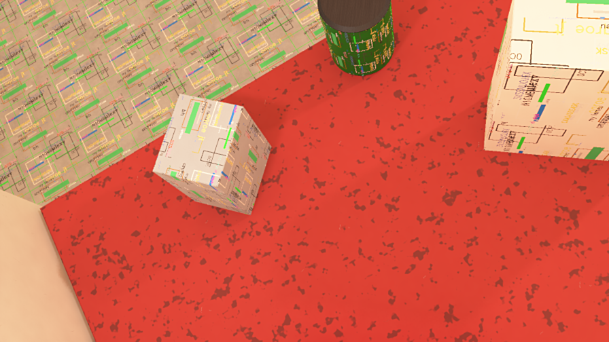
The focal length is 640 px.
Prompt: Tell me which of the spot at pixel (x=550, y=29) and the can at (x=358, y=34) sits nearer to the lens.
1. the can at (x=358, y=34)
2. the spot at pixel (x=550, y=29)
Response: 2

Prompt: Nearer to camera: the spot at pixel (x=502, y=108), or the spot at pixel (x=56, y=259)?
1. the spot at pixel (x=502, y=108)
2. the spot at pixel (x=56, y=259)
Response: 1

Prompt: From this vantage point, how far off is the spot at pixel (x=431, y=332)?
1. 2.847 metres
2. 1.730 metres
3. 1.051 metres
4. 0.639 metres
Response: 4

